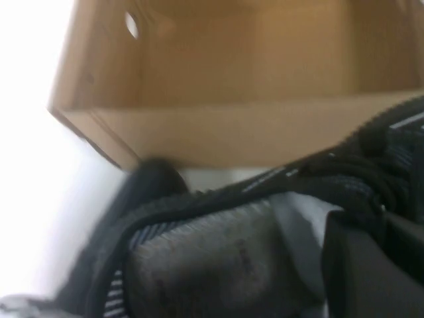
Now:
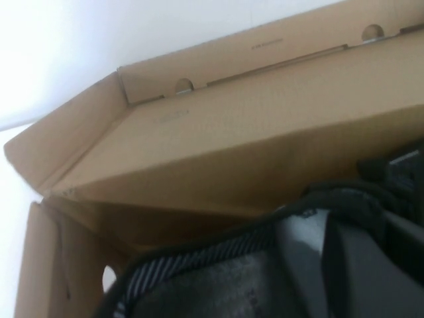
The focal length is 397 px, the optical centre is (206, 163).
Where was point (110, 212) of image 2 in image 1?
out of view
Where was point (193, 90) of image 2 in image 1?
out of view
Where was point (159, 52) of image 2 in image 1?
out of view
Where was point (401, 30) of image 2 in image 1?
out of view
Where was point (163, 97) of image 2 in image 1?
out of view
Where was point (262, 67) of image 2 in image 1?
out of view
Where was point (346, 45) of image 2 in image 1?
out of view
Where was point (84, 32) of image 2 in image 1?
out of view
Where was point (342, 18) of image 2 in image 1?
out of view
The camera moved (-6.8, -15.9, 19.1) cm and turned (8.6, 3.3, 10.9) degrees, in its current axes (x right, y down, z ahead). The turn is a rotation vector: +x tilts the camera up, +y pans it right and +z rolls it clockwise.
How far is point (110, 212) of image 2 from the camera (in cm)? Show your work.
In image 1: out of view, so can't triangulate
Estimated depth ≈ 27.9 cm
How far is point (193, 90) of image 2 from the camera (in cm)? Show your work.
In image 1: out of view, so can't triangulate
Estimated depth ≈ 42.5 cm
